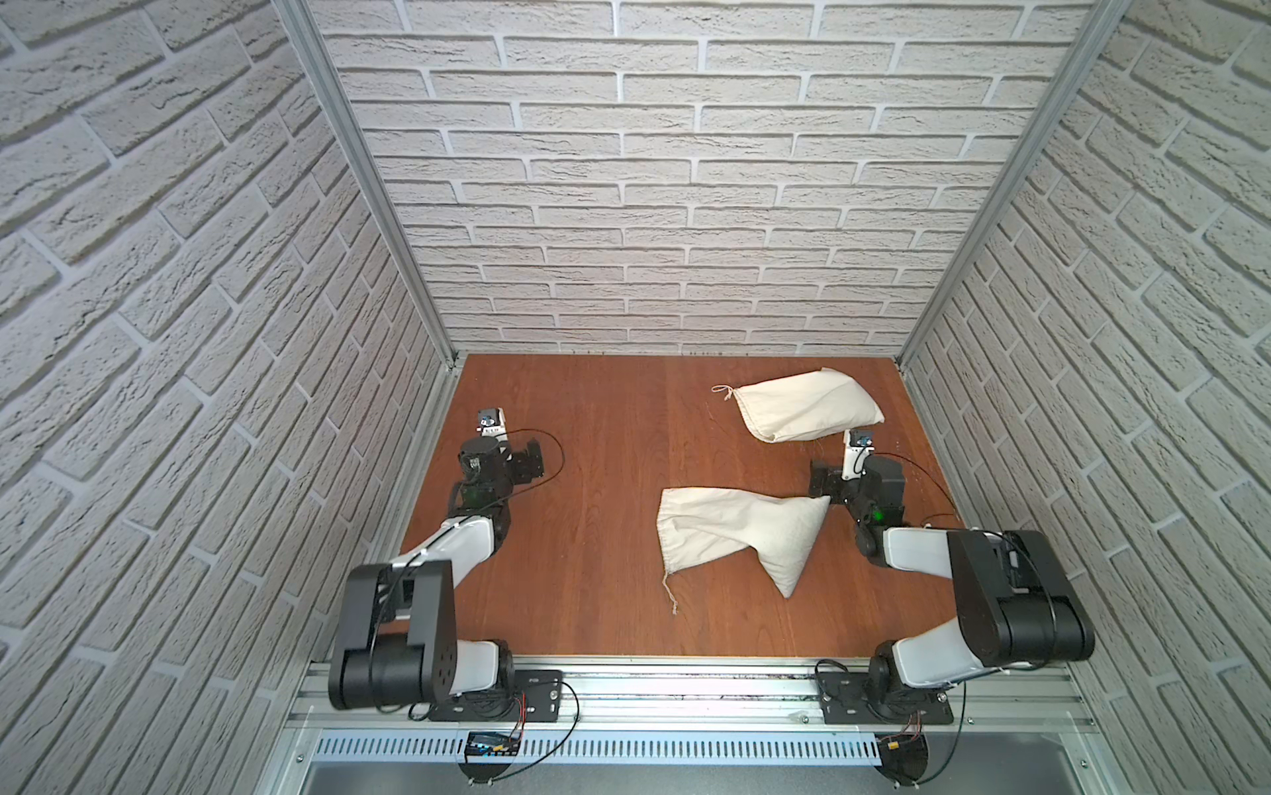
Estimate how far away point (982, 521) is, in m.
0.99
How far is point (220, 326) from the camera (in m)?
0.60
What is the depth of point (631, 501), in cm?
97.5
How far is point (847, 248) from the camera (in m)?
1.03
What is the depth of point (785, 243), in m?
1.02
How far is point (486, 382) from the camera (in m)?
1.18
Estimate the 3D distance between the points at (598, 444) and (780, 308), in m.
0.54
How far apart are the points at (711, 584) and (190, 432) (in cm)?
77.7
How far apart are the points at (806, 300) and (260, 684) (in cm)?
121.1
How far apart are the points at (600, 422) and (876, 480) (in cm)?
59.6
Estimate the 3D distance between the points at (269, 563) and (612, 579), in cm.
52.1
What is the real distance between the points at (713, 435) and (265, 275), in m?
0.83
